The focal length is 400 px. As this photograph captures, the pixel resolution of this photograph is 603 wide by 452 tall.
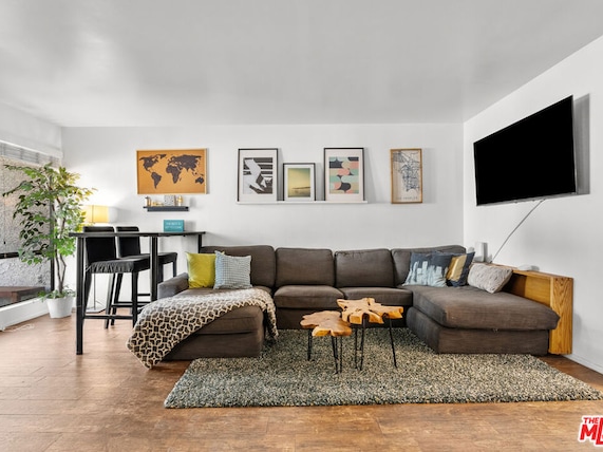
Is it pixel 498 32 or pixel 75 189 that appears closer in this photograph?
pixel 498 32

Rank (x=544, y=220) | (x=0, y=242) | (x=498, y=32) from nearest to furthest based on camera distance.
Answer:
(x=498, y=32), (x=544, y=220), (x=0, y=242)

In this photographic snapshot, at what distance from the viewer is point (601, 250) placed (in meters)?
3.00

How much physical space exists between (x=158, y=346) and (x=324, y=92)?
9.16ft

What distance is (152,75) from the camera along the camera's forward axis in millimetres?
3516

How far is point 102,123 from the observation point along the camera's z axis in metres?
5.05

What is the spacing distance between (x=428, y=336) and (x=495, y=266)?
1064 millimetres

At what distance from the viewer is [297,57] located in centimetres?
321

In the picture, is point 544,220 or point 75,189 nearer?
point 544,220

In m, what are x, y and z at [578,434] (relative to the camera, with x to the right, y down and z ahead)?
(1.44, 1.09, 2.12)

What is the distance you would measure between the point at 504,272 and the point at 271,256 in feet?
8.01

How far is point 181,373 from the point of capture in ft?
9.75

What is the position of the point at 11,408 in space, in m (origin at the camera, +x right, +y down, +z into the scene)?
(-1.77, 1.11, 2.39)

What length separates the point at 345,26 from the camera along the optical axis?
2.72m

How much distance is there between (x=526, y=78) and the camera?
12.3ft

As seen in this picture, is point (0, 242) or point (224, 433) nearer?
point (224, 433)

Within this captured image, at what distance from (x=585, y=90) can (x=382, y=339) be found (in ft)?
8.74

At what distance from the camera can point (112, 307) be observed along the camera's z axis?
4.42 meters

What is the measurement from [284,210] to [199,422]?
325 cm

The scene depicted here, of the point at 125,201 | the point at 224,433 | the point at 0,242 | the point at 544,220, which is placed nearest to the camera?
the point at 224,433

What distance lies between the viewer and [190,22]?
263cm

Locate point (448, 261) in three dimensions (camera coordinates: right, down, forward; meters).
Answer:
(1.57, 0.38, 4.35)

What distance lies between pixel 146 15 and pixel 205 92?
1.44 m
